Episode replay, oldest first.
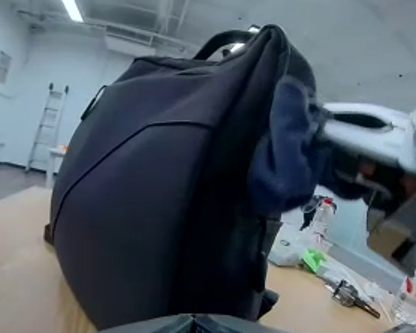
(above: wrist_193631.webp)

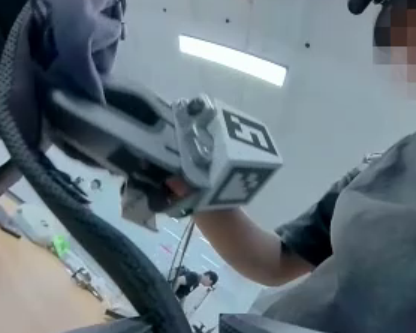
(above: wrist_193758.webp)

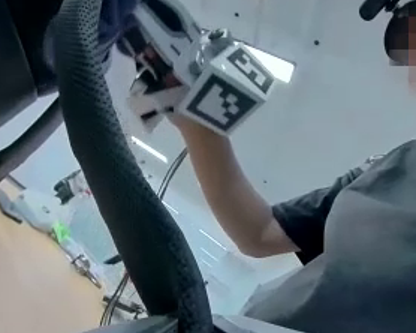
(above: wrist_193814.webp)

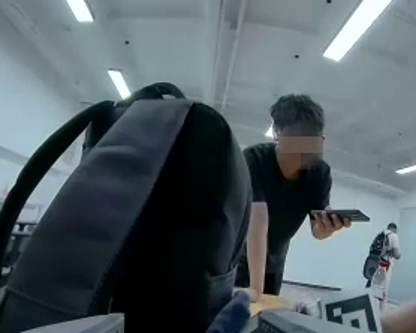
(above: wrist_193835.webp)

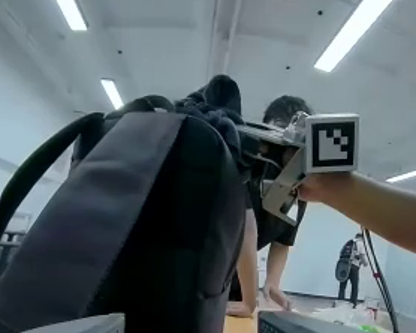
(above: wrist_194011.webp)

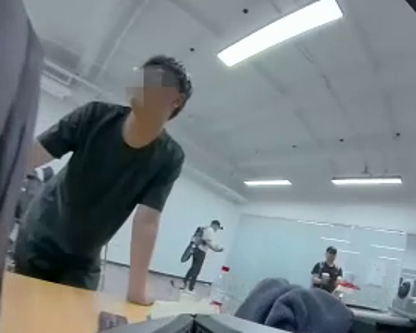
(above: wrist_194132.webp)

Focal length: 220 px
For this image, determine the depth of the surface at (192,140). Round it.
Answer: 557 cm.
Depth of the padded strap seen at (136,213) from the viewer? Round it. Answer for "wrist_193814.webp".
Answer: 9 cm.
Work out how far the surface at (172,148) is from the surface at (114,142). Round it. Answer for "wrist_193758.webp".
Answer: 5 cm.
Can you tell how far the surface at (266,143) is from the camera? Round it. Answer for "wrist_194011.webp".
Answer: 29 cm.
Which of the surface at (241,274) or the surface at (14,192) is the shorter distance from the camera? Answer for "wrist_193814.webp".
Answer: The surface at (14,192).
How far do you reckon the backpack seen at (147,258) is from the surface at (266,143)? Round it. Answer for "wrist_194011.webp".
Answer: 20 cm.
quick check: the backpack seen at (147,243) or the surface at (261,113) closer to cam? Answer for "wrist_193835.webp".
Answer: The backpack seen at (147,243).
